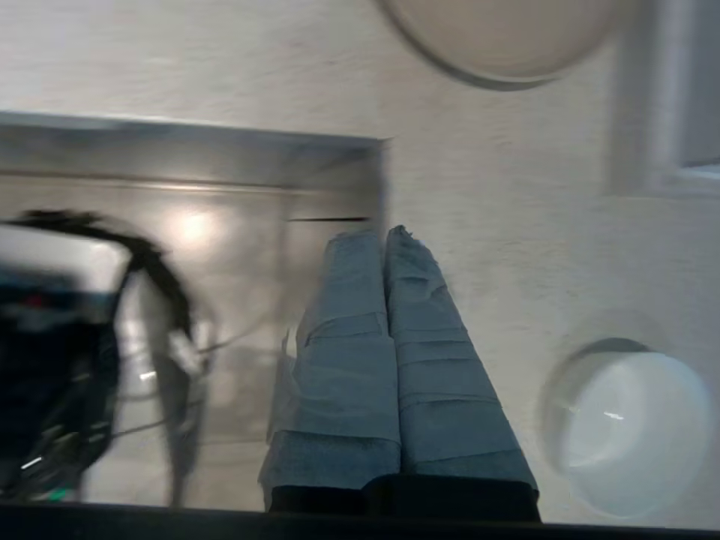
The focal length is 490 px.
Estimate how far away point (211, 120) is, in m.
0.30
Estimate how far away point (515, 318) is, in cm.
35.8
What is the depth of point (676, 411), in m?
0.37
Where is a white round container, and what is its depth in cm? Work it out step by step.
Position in the image: (630, 432)
Edges: (567, 360), (687, 487)
Apparent size = √((687 − 567)² + (487 − 360)²) = 175 px
Actual size ≈ 13.8 cm
Depth = focal length × actual size ÷ apparent size = 490 × 13.8 ÷ 175 = 38.6 cm
